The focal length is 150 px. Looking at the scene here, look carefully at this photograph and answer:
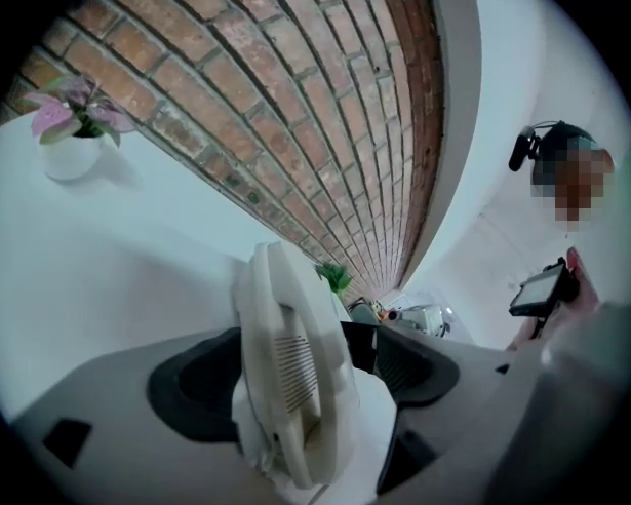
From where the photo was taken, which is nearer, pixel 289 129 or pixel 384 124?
pixel 289 129

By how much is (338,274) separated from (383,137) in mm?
438

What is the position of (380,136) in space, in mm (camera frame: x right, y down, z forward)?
(172, -308, 337)

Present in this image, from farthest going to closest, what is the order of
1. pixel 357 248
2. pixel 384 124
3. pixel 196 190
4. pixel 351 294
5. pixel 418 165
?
pixel 351 294 > pixel 357 248 > pixel 418 165 > pixel 384 124 > pixel 196 190

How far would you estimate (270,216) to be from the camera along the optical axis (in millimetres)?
376

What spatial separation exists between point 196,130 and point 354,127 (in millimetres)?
319

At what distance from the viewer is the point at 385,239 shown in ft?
2.77

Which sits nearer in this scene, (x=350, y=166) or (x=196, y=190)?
(x=196, y=190)

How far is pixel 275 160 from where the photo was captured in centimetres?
28.1

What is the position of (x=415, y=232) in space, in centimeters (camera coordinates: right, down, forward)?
(72.6, -14.7, 101.8)

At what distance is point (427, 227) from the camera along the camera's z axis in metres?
0.88

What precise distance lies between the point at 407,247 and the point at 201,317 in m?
1.40

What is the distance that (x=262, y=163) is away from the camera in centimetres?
27.3

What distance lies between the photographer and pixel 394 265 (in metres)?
1.42

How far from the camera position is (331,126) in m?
0.28

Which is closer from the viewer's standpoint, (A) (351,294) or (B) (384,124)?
(B) (384,124)

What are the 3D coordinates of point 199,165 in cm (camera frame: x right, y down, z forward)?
(-20.5, -15.6, 21.4)

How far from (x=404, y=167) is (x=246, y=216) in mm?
539

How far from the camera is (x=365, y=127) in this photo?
305mm

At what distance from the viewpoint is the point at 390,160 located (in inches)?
16.46

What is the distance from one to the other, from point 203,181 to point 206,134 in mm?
84

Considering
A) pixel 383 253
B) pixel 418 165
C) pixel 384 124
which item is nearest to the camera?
pixel 384 124

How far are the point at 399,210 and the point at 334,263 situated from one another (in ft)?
1.32
